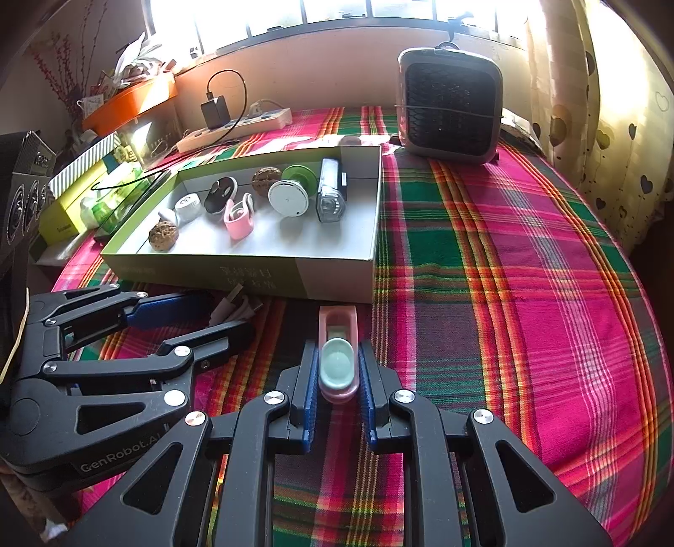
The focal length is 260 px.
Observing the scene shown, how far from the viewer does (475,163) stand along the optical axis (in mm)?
236

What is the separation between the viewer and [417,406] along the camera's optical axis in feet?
0.24

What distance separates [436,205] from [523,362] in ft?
0.46

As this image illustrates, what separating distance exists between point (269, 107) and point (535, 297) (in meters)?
0.56

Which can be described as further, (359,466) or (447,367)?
(447,367)

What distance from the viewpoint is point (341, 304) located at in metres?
0.15

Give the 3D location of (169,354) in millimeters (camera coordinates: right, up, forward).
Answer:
(-66, -29, 86)

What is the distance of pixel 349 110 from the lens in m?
0.44

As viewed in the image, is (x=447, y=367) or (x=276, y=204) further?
(x=276, y=204)

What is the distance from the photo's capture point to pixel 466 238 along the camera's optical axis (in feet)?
0.56

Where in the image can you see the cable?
(236,307)

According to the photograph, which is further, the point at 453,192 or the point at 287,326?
the point at 453,192

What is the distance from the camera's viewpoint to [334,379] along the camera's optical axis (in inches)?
3.89

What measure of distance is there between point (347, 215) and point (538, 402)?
0.18 metres

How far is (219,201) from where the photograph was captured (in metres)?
0.22

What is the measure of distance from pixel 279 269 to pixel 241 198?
148mm

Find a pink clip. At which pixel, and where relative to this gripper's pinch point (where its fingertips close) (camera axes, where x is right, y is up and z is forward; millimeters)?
(337, 320), offset (0, 19, -9)

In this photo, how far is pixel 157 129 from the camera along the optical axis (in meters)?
0.45

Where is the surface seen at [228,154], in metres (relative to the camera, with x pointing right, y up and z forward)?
(-0.165, 0.199, 0.346)
